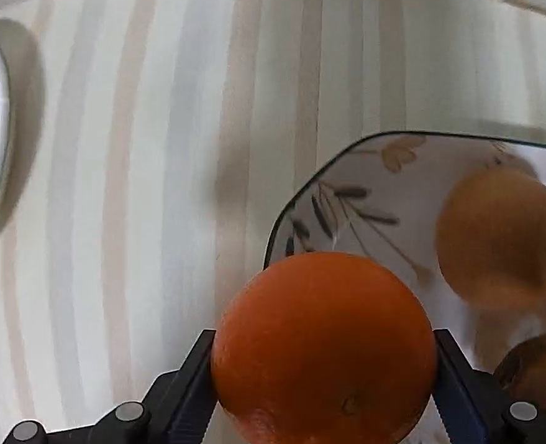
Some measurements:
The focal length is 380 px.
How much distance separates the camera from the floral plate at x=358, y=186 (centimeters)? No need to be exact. 17cm
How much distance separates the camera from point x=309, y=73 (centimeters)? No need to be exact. 19cm
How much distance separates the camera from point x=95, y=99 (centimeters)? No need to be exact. 19cm
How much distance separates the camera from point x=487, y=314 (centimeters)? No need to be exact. 18cm
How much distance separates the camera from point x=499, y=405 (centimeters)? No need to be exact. 7cm
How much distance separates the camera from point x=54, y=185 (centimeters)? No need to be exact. 19cm
